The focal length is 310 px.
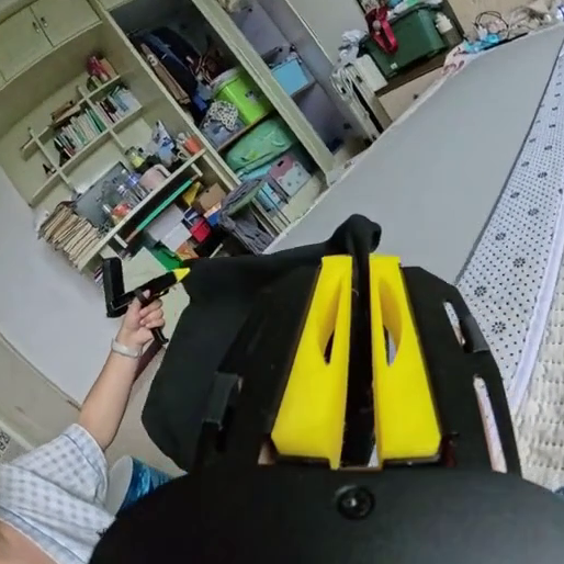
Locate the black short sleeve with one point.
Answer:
(227, 301)

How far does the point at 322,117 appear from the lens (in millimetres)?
2857

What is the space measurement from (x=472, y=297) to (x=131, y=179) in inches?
93.30

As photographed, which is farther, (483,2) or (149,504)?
(483,2)

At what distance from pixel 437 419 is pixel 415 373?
0.043 ft

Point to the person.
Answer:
(19,520)

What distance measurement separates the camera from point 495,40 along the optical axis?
948mm

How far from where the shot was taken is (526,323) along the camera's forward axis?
174 millimetres

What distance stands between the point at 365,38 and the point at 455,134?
1872 millimetres

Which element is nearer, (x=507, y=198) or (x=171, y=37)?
(x=507, y=198)

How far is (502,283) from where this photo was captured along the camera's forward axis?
211 millimetres

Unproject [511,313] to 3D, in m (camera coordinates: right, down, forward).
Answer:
(0.170, 0.026, 0.188)

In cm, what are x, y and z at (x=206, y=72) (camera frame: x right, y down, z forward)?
(-76.5, -180.9, 238.8)

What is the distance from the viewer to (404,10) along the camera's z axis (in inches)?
53.04

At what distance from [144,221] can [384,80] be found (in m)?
2.055

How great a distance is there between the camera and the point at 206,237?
265.9cm

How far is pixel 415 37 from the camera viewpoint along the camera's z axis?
1.454 meters

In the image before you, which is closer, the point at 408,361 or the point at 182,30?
the point at 408,361

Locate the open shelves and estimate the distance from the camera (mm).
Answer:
(150, 169), 2189 mm

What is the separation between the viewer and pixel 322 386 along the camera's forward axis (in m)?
0.072
